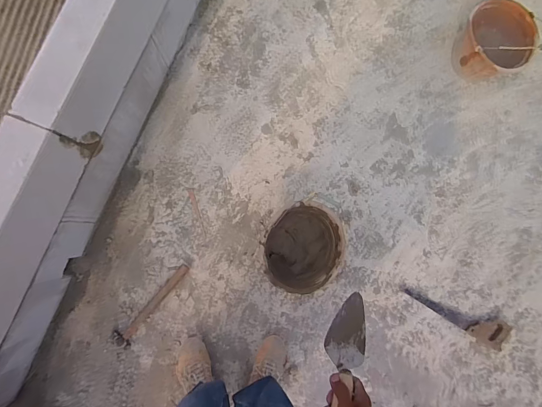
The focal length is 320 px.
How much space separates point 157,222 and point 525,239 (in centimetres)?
140.5

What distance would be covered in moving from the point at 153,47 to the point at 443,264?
1.27 metres

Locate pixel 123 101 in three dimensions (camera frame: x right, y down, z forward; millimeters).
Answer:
(-437, -306, 1005)

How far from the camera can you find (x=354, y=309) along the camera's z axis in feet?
2.35

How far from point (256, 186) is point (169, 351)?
0.62 m

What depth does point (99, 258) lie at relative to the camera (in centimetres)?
113.1

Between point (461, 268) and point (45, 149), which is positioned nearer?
point (45, 149)

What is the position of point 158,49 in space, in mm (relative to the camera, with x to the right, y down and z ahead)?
(-358, -498, 1068)

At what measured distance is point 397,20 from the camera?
1259 millimetres

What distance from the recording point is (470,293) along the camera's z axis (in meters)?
1.19

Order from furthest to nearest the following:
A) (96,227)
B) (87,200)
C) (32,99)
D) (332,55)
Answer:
(332,55) > (96,227) > (87,200) > (32,99)

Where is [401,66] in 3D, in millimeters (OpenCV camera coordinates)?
(526, -549, 1242)

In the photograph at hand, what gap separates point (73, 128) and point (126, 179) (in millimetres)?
340

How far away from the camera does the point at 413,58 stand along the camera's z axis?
124.7 cm

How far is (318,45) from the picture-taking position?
48.80 inches

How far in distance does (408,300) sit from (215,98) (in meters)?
1.04

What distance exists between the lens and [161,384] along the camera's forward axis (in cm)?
109.5

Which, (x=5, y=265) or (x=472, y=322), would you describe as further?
(x=472, y=322)

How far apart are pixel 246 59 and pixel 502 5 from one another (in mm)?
933

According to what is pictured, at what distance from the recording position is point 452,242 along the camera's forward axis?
1.21m

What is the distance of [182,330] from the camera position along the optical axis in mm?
1120

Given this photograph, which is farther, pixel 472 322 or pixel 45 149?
pixel 472 322

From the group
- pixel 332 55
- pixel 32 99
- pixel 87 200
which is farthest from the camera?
pixel 332 55
